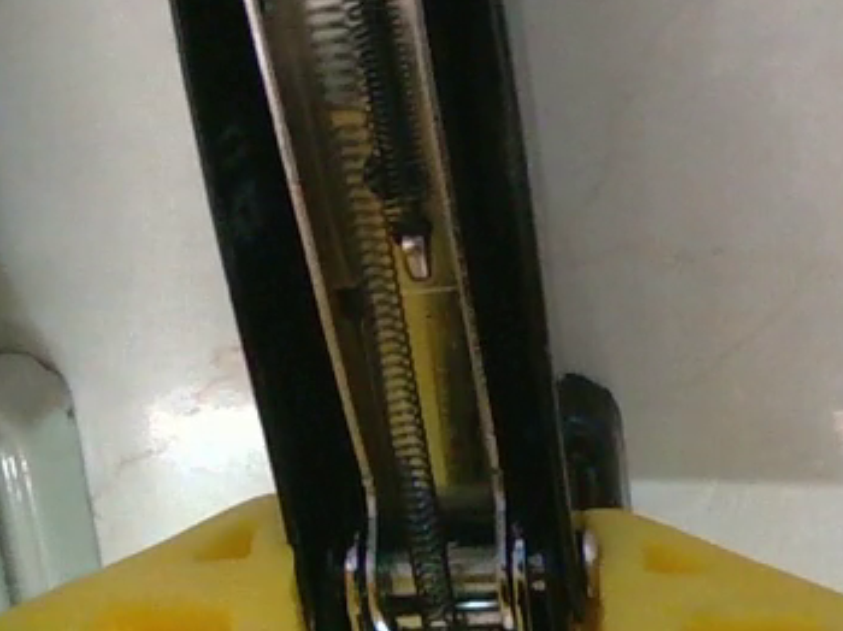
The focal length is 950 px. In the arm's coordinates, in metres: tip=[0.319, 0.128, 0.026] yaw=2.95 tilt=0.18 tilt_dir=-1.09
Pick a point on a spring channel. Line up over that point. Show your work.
Spring channel: at (367, 97)
Going straight down, the gripper lands at: (459, 555)
Error right in the picture ≈ -0.005 m
Error up in the picture ≈ 0.049 m
Picture right, in the arm's axes = (cos(yaw), sin(yaw)) = (cos(2.95), sin(2.95)) = (-0.982, 0.190)
Picture up, in the arm's axes = (-sin(yaw), cos(yaw)) = (-0.190, -0.982)
Move = error right * picture right + error up * picture up = -0.005 * (-0.982, 0.190) + 0.049 * (-0.190, -0.982) = (-0.004, -0.049) m
Target = tip + move = (0.319, 0.128) + (-0.004, -0.049) = (0.315, 0.079) m
Distance to move = sqrt((-0.004)^2 + (-0.049)^2) = 0.049 m
Lined up to begin with (within 0.02 m)? 0.049 >= 0.02, so no
